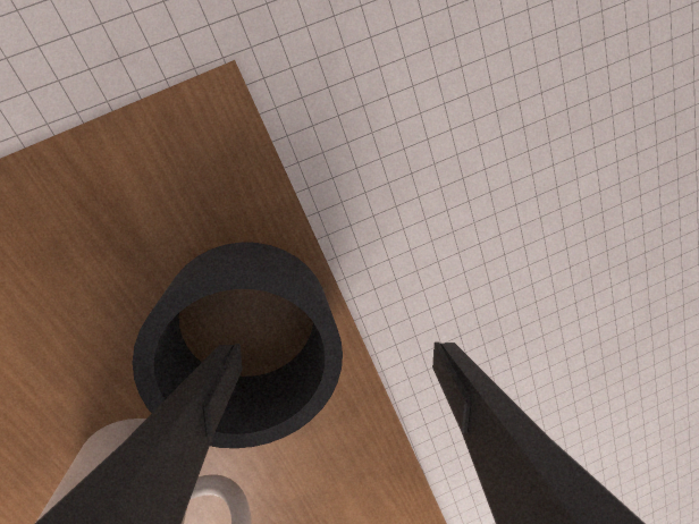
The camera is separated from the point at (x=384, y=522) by 0.288 m.
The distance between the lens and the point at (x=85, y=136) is 0.173 m.
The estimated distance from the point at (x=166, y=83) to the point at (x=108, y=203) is 0.065 m.
